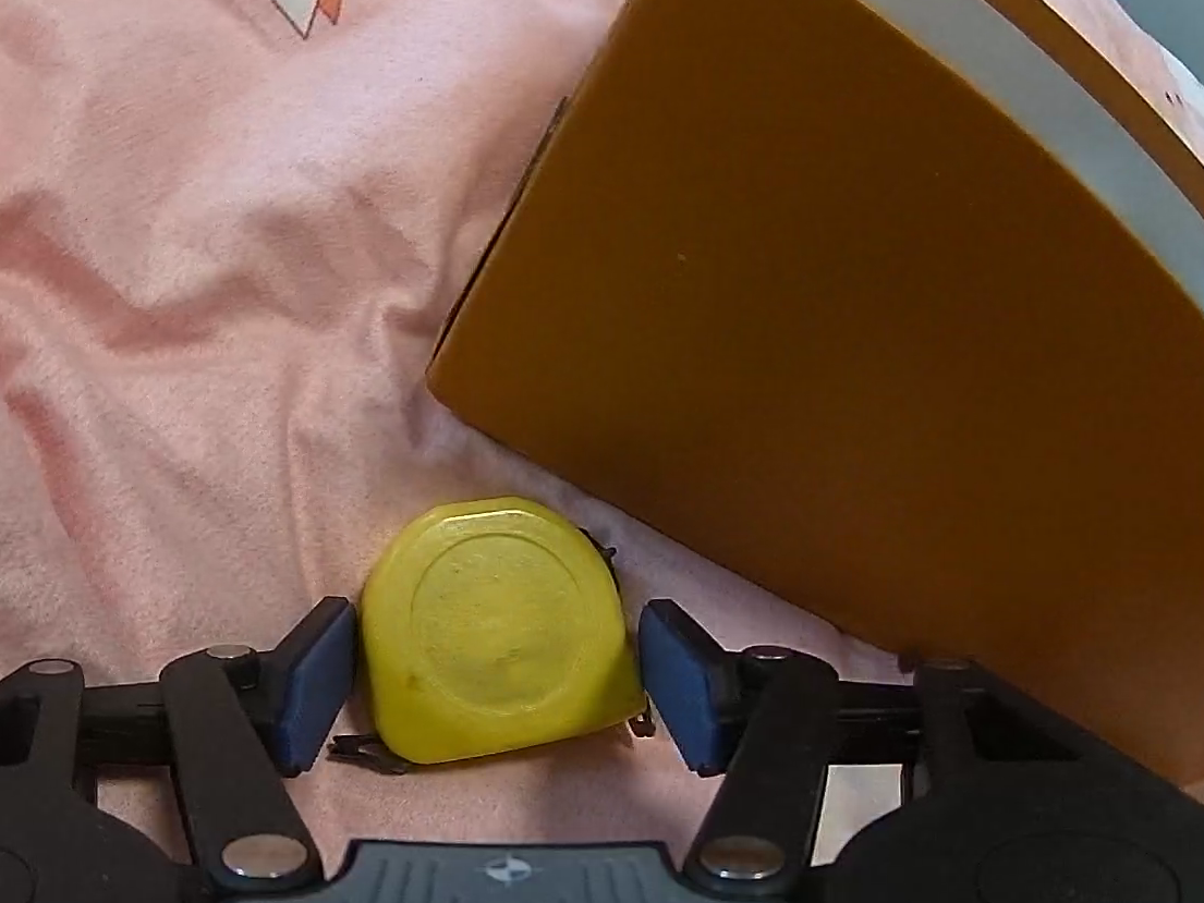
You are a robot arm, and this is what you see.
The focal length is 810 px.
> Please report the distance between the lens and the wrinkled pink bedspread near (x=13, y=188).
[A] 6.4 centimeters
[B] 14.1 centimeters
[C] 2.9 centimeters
B
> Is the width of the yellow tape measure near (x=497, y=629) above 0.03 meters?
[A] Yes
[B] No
A
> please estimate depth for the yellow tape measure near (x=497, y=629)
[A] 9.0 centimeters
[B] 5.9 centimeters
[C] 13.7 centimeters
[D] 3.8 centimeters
C
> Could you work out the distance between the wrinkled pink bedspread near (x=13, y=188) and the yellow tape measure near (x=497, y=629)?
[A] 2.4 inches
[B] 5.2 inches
B
